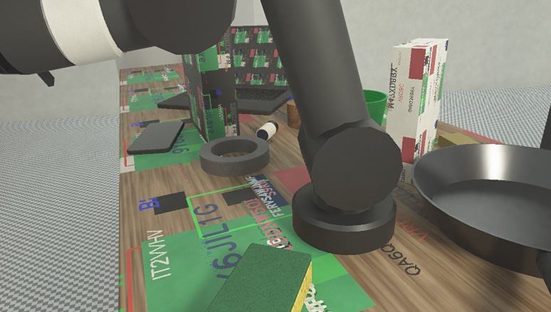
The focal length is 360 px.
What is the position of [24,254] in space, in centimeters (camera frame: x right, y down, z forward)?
(-97.2, 38.1, 139.2)

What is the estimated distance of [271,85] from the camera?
1.00 meters

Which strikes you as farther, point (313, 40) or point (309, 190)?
point (309, 190)

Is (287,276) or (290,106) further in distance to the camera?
(290,106)

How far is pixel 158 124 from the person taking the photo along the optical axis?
0.76 m

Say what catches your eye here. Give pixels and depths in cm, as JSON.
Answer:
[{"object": "phone", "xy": [156, 138], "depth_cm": 67.8}, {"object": "box", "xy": [415, 97], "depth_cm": 44.5}, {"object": "battery", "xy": [268, 130], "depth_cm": 65.1}]

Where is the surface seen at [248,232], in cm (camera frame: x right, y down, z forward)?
(-3.0, 8.6, 40.4)

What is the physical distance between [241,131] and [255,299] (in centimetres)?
47.6

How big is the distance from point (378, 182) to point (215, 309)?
18.1cm

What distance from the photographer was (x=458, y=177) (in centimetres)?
48.3

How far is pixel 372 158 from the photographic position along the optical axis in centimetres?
32.7

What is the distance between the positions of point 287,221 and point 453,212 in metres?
0.19

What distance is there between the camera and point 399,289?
31.7 centimetres

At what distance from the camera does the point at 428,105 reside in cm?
47.8

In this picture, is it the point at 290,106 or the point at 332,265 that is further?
the point at 290,106

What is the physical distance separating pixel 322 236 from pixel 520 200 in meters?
0.26

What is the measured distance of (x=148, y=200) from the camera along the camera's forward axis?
0.48 m

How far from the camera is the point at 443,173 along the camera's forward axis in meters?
0.48
